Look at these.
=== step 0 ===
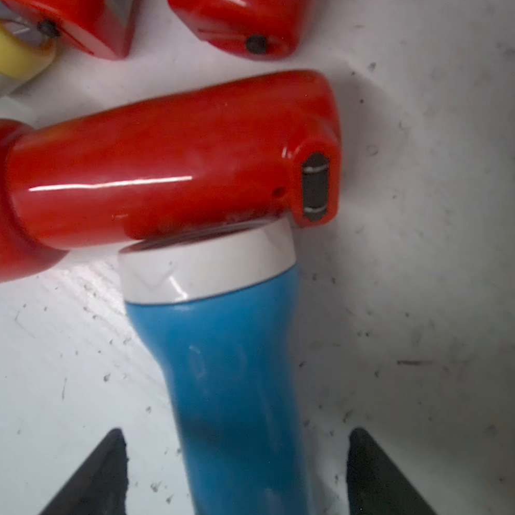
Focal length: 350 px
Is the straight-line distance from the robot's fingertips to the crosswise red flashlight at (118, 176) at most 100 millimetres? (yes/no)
Yes
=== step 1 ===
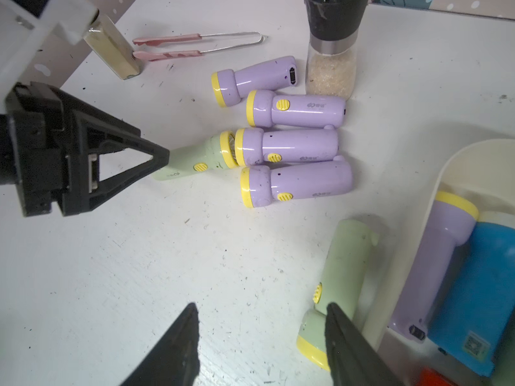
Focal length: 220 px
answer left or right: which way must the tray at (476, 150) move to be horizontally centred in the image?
left
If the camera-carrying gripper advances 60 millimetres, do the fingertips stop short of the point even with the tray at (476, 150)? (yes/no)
Yes
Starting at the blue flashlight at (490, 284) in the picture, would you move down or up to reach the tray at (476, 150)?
up
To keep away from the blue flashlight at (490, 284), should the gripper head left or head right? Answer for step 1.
left
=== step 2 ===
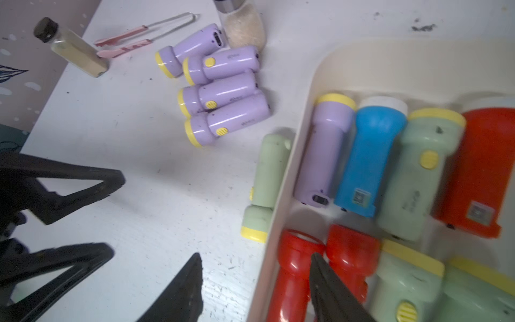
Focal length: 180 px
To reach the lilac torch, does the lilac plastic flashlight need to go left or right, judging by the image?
left
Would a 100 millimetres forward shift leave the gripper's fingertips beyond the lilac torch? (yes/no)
No
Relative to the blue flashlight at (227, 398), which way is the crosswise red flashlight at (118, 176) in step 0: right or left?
left
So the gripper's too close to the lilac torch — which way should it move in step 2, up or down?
down
